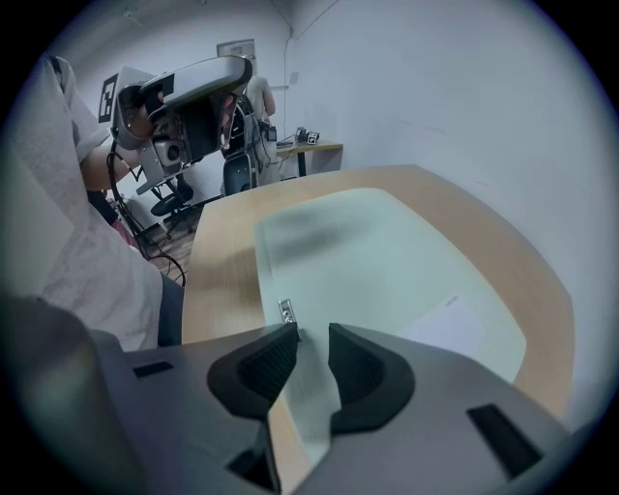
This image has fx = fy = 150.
> Which of the two, the spot at pixel x=201, y=257 or the spot at pixel x=402, y=144, is further from the camera?
The spot at pixel x=402, y=144.
> Check whether the distance from the camera to the spot at pixel x=184, y=228 is below 0.84 meters.
No.
> Along the viewing direction, how far away is the spot at pixel x=380, y=148?
0.861 meters.
> From this vantage point, how far off is the spot at pixel x=325, y=121?
1.241 meters.
> Distance of the spot at pixel x=262, y=190 from the lens?
0.435 meters.
> Find the real distance, not the image one, between the spot at pixel x=380, y=148 and the spot at pixel x=201, y=257.
1.194 meters.
